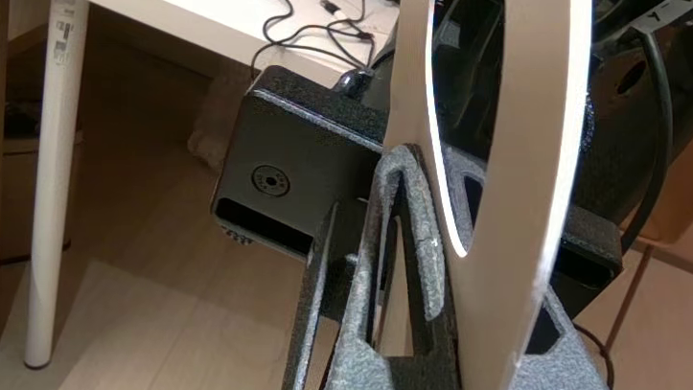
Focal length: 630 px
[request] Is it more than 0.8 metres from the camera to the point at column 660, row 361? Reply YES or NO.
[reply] YES.
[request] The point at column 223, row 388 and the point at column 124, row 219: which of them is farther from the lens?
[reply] The point at column 124, row 219.
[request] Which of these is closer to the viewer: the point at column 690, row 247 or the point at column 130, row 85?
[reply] The point at column 130, row 85.
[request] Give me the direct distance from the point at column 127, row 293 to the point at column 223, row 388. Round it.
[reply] 0.3 metres.
